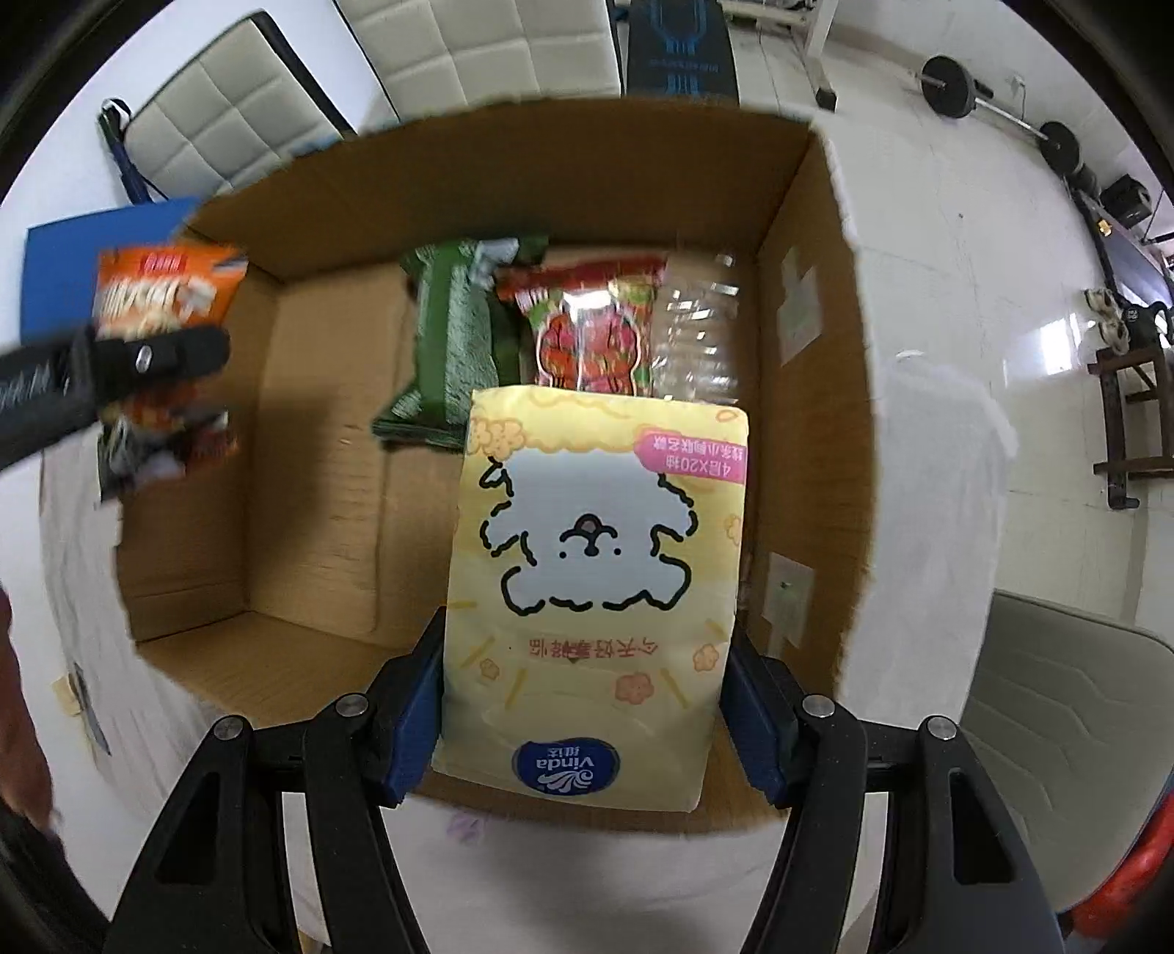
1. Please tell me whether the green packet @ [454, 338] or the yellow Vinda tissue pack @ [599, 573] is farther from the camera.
The green packet.
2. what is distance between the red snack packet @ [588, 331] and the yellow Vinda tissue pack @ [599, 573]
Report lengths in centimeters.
13.5 centimetres.
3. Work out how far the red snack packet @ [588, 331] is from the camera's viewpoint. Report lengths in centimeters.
19.3 centimetres.
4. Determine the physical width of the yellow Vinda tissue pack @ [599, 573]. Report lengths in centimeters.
6.3 centimetres.
